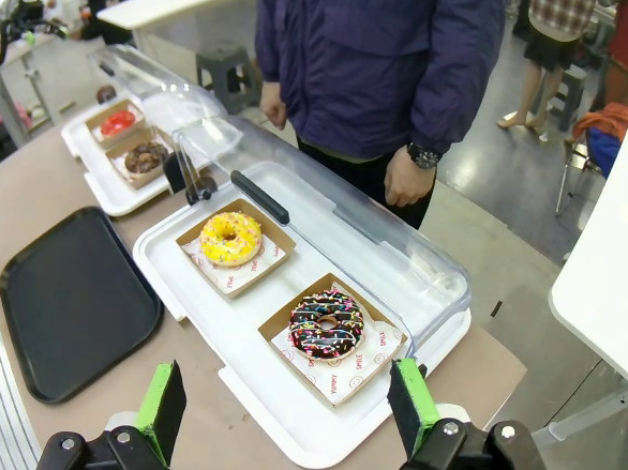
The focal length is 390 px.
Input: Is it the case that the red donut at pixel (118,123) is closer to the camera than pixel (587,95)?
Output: Yes.
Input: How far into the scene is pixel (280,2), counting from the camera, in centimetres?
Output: 61.9
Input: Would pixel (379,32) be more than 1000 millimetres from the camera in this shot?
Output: No.
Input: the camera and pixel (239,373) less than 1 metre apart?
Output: Yes.
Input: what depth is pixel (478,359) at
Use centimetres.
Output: 47.1
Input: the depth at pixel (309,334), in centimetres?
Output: 46.8
